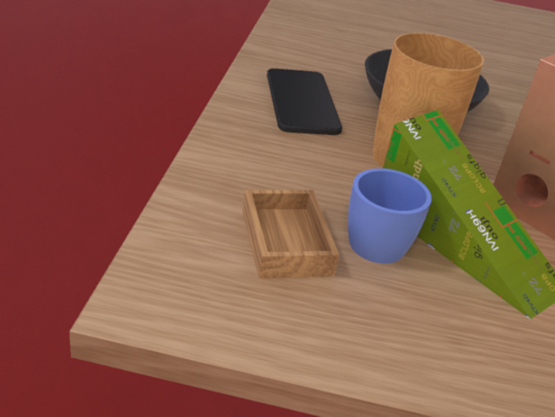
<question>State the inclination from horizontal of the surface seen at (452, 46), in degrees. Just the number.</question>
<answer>90</answer>
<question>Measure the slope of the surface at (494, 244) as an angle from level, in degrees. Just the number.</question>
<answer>26</answer>
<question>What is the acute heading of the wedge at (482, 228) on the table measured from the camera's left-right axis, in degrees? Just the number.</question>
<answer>51</answer>
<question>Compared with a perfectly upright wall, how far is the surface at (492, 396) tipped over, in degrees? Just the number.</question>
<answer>90</answer>
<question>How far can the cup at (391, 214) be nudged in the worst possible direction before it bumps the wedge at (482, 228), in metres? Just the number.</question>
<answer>0.009</answer>
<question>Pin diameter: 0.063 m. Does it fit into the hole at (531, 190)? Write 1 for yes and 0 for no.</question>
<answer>0</answer>
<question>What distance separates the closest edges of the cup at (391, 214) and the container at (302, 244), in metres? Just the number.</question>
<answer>0.019</answer>
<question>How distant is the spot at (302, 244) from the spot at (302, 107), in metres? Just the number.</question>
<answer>0.241</answer>
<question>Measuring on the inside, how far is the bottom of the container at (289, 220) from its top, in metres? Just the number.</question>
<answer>0.017</answer>
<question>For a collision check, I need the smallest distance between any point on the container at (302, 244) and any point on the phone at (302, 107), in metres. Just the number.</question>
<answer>0.139</answer>
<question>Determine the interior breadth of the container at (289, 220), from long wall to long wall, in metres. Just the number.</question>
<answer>0.051</answer>
